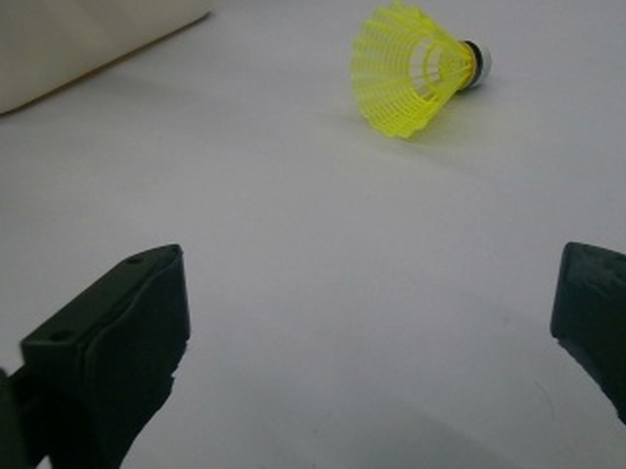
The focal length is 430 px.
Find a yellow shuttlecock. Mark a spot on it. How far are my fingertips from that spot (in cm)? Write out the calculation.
Where the fingertips would meet: pixel (367, 259), depth ≈ 11.2 cm
Yellow shuttlecock: pixel (413, 63), depth ≈ 24.8 cm
Ahead = object depth - fingertip depth = 24.8 - 11.2 = 13.6 cm
Right of the fingertips ≈ 3.8 cm
Down from the fingertips ≈ -10.7 cm
Straight-line distance = sqrt(ahead^2 + right^2 + down^2) = sqrt(13.6^2 + 3.8^2 + (-10.7)^2) = 17.7 cm
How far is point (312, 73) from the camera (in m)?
0.30
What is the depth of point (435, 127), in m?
0.23
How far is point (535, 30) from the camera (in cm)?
31.2
